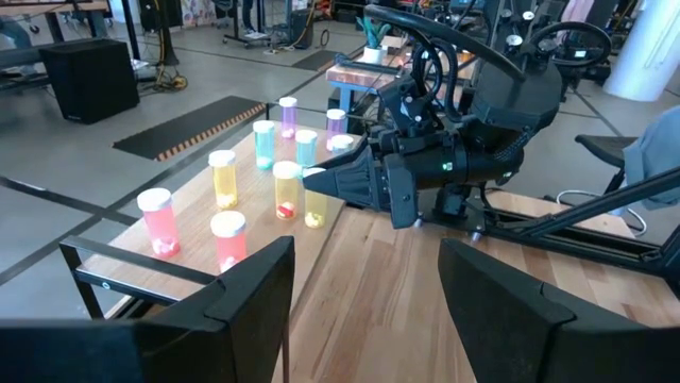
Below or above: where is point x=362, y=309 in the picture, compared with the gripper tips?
below
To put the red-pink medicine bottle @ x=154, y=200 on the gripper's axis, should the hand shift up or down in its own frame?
down
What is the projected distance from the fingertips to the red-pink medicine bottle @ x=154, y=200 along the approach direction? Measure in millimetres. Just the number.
180
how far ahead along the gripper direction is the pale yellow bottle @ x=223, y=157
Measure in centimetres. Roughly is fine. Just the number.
27
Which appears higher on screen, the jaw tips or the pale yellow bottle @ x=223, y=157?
the pale yellow bottle @ x=223, y=157
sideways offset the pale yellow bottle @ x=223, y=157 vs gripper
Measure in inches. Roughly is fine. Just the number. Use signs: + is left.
5
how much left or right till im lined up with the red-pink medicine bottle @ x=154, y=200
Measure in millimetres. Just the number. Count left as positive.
174
